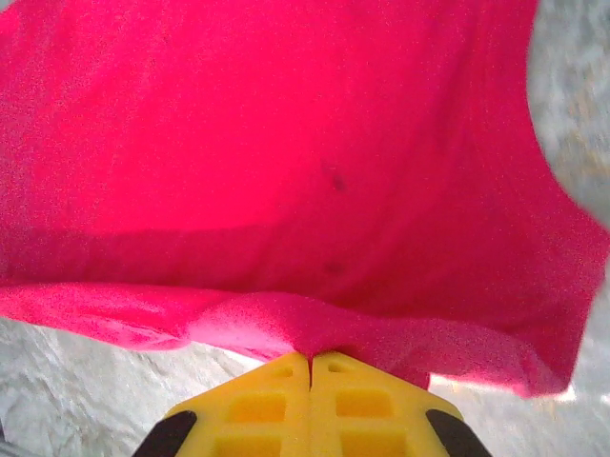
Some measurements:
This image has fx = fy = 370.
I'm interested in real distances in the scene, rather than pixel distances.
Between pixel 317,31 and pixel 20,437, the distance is 69.9cm.
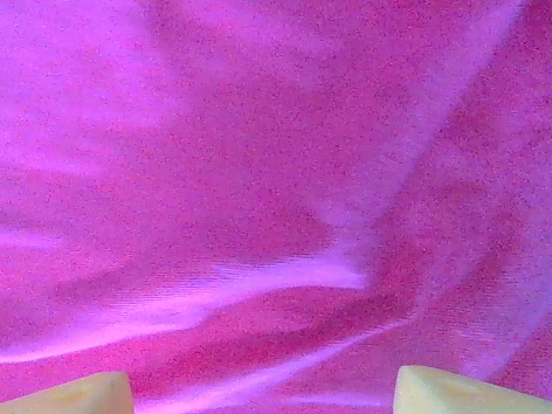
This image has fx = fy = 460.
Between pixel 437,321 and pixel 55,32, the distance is 14.1cm.
